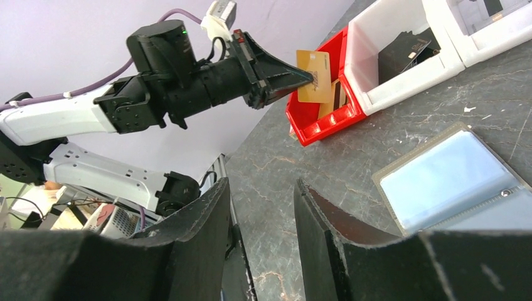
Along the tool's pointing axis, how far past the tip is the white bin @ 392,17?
34.7 cm
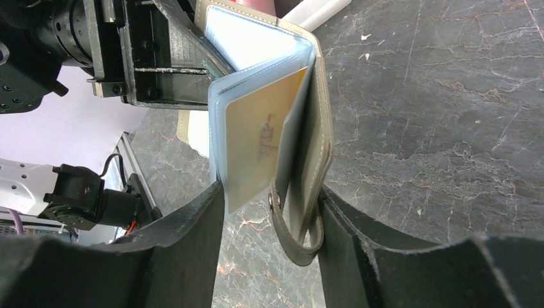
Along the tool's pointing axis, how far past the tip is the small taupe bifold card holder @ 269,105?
1.5 cm
